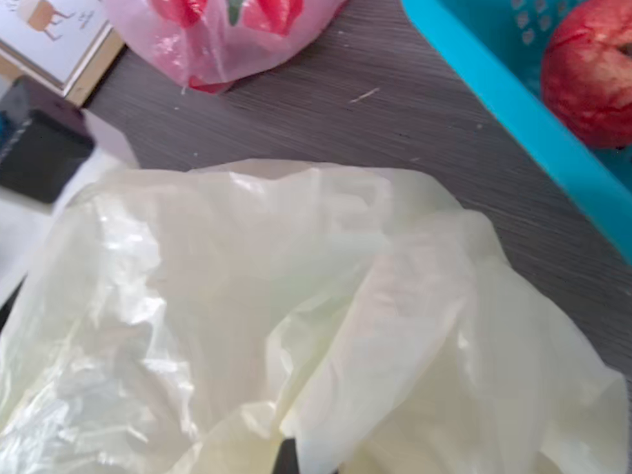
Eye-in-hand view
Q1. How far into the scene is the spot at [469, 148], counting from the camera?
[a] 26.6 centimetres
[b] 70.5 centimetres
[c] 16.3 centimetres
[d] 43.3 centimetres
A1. [a] 26.6 centimetres

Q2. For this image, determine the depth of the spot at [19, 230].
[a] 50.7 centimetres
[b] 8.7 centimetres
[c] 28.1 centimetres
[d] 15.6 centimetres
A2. [d] 15.6 centimetres

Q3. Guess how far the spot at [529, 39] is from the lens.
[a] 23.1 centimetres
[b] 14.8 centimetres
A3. [a] 23.1 centimetres

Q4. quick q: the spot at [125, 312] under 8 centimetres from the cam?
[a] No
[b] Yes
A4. [a] No

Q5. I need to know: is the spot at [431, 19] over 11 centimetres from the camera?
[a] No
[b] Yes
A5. [b] Yes

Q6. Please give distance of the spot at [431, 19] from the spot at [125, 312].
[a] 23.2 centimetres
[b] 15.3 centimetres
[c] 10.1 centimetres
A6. [b] 15.3 centimetres

